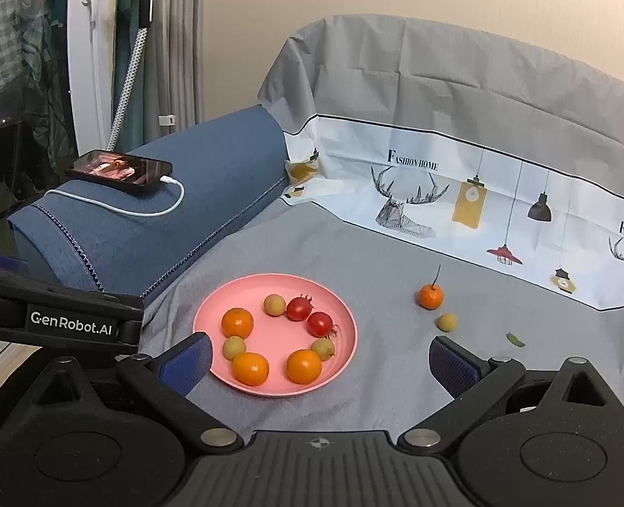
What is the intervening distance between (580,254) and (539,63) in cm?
44.5

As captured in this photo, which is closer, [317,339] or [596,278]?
[317,339]

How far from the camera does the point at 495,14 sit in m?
0.632

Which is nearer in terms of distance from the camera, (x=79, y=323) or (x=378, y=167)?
(x=79, y=323)

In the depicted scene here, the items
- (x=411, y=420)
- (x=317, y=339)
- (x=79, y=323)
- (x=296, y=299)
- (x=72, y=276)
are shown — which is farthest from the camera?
(x=296, y=299)

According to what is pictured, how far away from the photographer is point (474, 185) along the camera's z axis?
70.3 centimetres

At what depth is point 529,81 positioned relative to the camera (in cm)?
59.2

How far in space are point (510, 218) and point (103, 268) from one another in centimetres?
76.1

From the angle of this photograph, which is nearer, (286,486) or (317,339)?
(286,486)

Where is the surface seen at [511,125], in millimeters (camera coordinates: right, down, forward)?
(439, -285, 634)

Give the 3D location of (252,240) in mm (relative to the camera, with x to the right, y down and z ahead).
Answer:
(-100, -23, 579)

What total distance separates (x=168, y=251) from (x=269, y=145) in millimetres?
341

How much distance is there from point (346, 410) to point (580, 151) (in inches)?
29.38

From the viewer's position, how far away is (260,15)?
89.2cm

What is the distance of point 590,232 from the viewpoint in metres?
0.600

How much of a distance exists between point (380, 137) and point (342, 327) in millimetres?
495

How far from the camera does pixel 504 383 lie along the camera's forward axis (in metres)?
0.073

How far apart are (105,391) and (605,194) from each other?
914 millimetres

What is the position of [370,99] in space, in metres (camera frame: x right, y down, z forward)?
(0.131, -0.351, 0.728)

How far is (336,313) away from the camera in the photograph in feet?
1.495

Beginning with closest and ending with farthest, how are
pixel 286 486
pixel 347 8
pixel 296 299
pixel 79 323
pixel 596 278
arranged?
pixel 286 486 → pixel 79 323 → pixel 296 299 → pixel 596 278 → pixel 347 8

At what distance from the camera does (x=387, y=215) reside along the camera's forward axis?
2.333ft

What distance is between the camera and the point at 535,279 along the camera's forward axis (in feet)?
1.855
